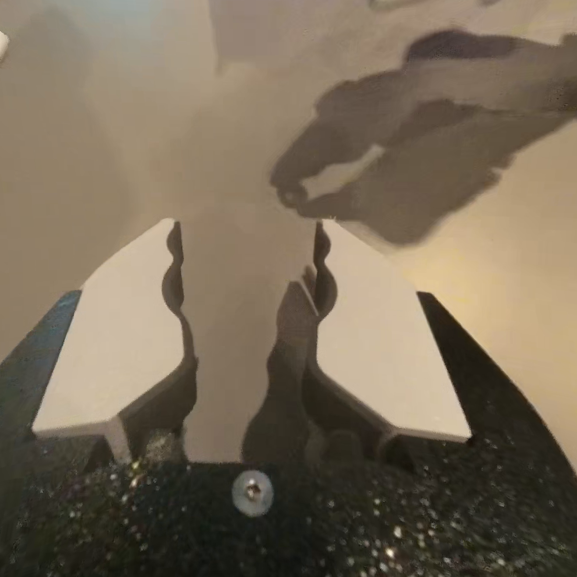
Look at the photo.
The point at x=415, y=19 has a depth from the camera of 23.9 cm.
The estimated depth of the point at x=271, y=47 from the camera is 23.8 cm.
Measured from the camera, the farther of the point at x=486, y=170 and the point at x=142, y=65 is the point at x=142, y=65.
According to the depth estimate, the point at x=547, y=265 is 17.8 cm from the camera.
